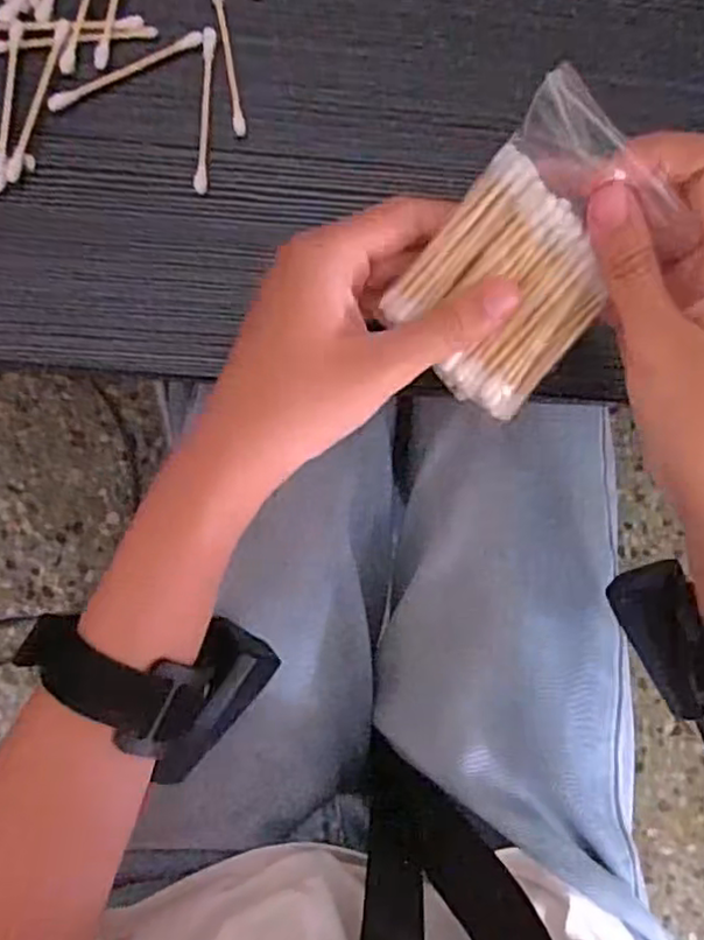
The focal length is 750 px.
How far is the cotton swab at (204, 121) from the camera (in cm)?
31.9
